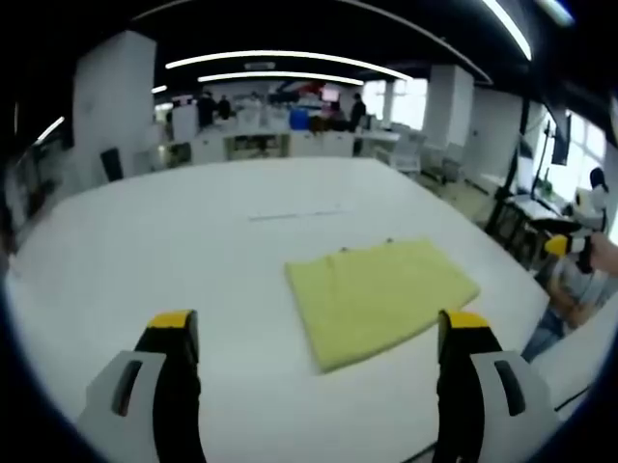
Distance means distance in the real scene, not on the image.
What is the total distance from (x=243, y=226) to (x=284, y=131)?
2030 millimetres

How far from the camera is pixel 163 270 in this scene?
0.33m

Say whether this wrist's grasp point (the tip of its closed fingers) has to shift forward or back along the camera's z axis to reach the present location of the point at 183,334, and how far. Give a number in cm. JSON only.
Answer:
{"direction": "back", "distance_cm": 5.6}

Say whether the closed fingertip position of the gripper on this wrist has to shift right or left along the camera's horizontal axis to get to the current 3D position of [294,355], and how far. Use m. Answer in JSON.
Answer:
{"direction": "left", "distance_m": 0.027}

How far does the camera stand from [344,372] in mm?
218

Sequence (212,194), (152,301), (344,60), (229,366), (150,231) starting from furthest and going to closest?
(344,60), (212,194), (150,231), (152,301), (229,366)

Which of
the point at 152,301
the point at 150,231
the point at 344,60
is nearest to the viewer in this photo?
the point at 152,301

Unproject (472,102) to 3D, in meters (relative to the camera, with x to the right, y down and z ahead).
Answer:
(3.614, -2.869, 3.059)

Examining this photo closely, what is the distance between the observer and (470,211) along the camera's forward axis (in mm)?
2611

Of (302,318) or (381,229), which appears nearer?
(302,318)

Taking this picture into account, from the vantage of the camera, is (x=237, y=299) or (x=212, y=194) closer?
(x=237, y=299)

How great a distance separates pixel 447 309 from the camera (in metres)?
0.30

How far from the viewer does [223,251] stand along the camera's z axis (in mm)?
405

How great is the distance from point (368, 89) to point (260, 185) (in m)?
7.41

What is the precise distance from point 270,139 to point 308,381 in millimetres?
4665

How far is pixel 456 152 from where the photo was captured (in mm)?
2937

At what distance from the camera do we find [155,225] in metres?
0.46

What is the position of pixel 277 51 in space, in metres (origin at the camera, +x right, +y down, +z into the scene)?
(-0.934, -4.131, 3.475)

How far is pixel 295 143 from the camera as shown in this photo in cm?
226.2

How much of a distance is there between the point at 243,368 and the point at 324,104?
5.38 metres

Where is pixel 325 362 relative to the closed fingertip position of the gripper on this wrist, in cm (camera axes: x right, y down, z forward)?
(1.4, 13.0, 10.5)

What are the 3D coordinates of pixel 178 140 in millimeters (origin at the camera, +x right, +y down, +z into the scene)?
(-1602, -990, 1816)

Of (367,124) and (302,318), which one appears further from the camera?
(367,124)

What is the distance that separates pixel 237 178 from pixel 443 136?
410.8 centimetres

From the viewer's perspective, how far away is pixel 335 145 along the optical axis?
2.38m

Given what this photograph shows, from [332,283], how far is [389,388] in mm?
204

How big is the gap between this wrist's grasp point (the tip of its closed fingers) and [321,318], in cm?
18.3
